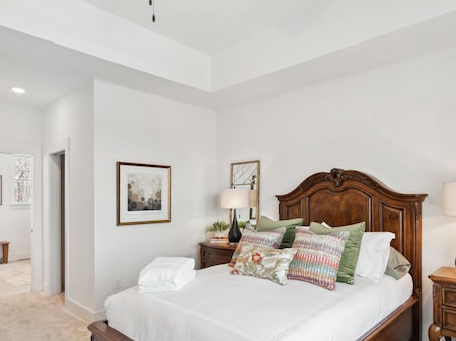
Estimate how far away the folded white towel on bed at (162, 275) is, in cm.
228.1
